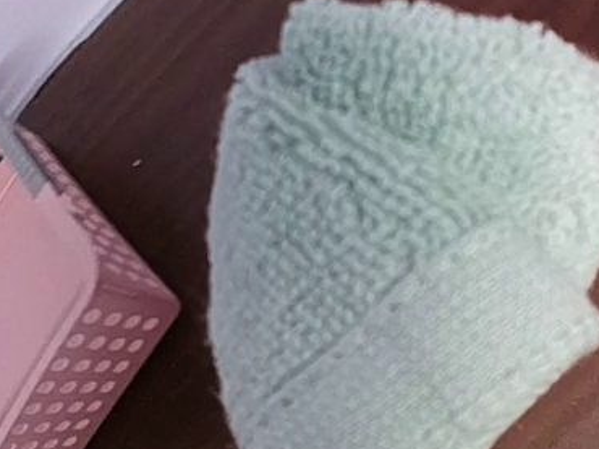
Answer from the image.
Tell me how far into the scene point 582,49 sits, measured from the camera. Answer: 24.8 cm
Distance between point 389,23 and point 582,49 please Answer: 23.6 cm
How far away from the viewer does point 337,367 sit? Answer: 6.4 cm
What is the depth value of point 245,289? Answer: 7.2 cm
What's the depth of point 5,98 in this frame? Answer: 41.5 cm
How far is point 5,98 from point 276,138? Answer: 43.5 cm
